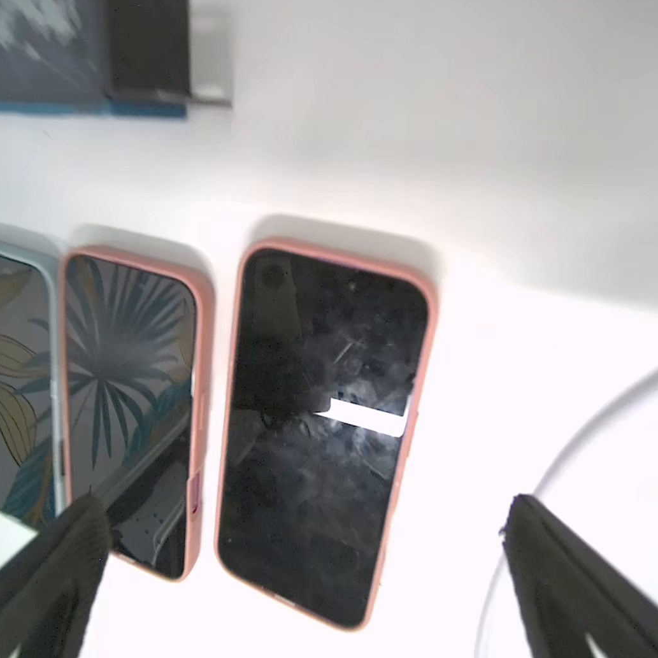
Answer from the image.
Wider than 10 cm? I mean the phone @ (336, 316). No.
